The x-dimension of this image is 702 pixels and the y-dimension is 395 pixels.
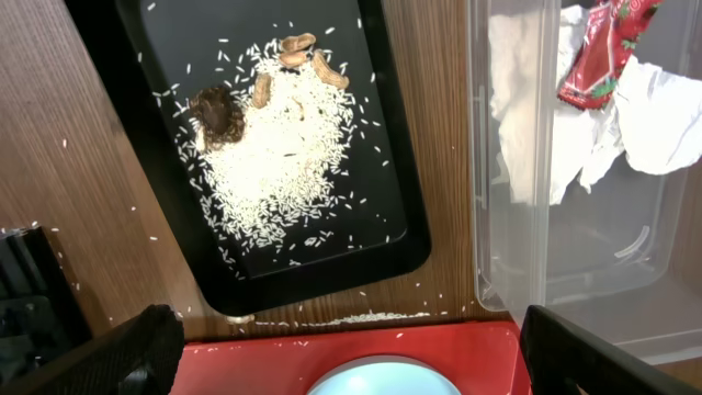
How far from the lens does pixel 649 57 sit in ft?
0.931

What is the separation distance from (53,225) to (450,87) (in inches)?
13.74

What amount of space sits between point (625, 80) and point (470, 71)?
114 millimetres

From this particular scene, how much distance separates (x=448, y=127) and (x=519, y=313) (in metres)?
0.157

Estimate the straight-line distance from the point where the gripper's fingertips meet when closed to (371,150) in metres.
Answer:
0.211

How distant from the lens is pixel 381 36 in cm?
26.0

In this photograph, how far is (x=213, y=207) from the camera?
0.300 m

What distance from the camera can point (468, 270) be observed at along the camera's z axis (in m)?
0.339

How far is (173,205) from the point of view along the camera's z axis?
283mm

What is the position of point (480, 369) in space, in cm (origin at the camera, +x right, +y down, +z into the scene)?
(13.8, 18.3, 37.8)

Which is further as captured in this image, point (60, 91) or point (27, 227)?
point (27, 227)

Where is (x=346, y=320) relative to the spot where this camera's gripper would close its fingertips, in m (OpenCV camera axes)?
(-0.004, 0.087, 0.253)

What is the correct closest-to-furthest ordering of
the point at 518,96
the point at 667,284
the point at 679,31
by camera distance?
the point at 518,96
the point at 679,31
the point at 667,284

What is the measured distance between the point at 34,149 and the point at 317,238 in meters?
0.235

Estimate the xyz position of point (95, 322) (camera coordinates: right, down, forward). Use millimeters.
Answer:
(-240, 117, 331)

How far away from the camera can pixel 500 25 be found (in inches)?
10.19

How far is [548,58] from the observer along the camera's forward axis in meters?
0.194

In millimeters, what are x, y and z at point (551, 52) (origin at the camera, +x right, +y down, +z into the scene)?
(109, -79, 192)

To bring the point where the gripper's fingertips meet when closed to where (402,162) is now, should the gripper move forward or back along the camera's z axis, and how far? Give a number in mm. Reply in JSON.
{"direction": "forward", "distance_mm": 199}

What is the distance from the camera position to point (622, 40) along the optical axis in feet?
0.838

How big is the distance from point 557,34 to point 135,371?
0.231m

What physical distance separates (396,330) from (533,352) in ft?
0.926

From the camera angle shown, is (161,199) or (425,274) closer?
(161,199)

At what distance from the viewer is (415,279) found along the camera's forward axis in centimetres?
33.8

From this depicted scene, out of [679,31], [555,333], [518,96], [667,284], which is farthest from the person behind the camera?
[667,284]

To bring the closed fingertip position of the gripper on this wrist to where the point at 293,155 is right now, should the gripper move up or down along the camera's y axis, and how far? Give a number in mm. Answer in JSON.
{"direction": "up", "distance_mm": 68}

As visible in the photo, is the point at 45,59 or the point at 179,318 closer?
the point at 45,59
